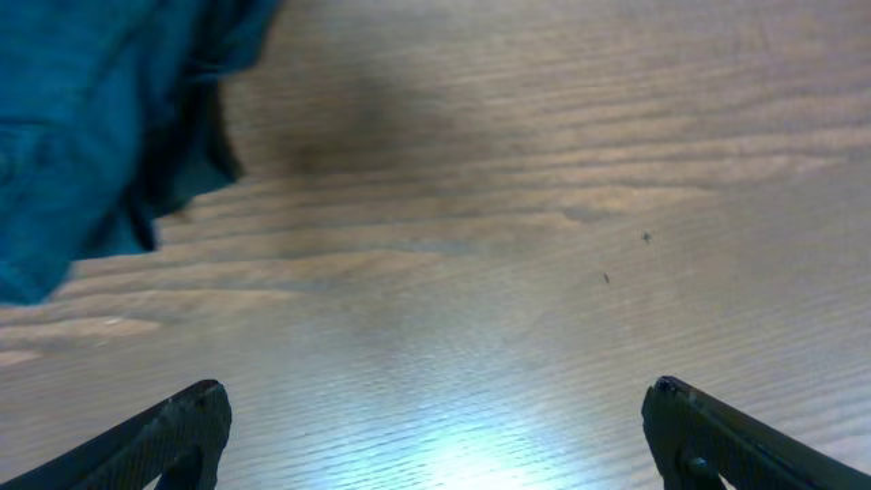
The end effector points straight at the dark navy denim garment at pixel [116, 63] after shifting 5 in to the left and 2 in up.
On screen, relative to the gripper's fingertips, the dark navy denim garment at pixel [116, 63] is higher.
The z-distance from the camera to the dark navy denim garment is 6 in.
